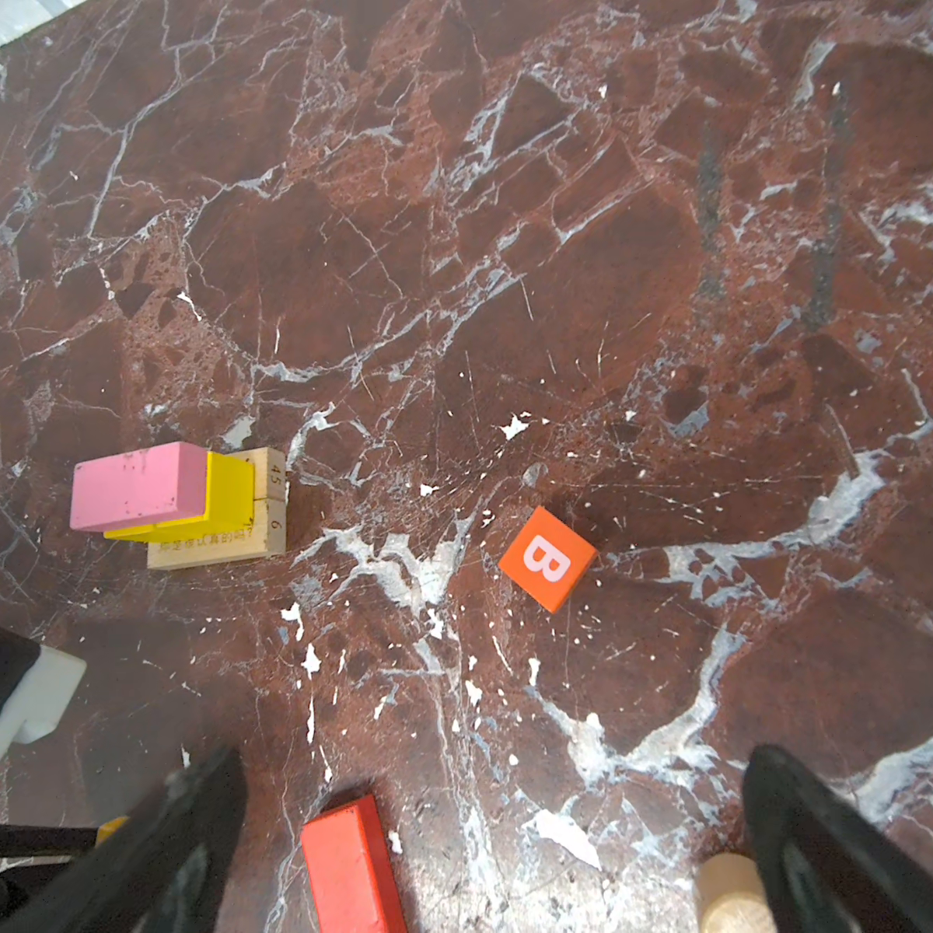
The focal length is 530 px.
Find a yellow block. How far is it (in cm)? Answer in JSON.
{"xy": [232, 491], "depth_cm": 24.9}
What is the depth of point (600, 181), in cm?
25.5
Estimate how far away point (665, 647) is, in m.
0.208
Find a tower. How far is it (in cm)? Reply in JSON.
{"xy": [182, 503], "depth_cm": 22.1}
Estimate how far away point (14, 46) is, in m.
0.440
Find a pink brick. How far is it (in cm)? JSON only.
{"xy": [139, 483], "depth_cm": 22.6}
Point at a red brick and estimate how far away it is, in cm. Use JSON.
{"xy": [353, 868], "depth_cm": 21.4}
